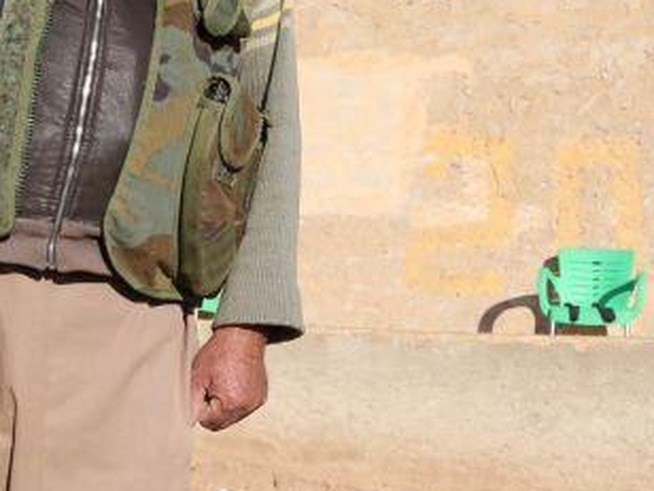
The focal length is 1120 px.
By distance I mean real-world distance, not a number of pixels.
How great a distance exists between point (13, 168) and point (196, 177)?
0.77 ft

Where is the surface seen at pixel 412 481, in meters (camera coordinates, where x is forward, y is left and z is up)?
(5.35, -0.41, -1.11)

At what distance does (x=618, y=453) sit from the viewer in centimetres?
503

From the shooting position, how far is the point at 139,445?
155 centimetres

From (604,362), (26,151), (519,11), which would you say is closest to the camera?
(26,151)

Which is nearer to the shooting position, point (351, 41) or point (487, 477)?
point (487, 477)

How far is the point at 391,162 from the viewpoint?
746 cm

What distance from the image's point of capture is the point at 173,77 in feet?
5.30

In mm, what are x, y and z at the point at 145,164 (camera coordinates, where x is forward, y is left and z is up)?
(1578, 244, 112)

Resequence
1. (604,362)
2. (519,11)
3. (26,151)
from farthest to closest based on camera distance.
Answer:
(519,11) > (604,362) > (26,151)

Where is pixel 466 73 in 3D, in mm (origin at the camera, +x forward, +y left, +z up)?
(7298, -918, 1137)

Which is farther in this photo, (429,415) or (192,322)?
(429,415)

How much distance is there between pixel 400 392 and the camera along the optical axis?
17.6ft

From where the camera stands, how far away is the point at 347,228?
7550 mm

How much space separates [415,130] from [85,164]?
5931mm

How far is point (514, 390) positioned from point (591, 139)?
2380 millimetres

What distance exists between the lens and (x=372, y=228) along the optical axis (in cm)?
748

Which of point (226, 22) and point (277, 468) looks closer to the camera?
point (226, 22)

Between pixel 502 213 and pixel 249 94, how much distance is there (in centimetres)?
553

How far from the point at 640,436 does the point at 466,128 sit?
2.85 metres

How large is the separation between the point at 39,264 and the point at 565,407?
13.0 ft

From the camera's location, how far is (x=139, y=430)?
156cm

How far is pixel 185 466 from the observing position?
1.60 m
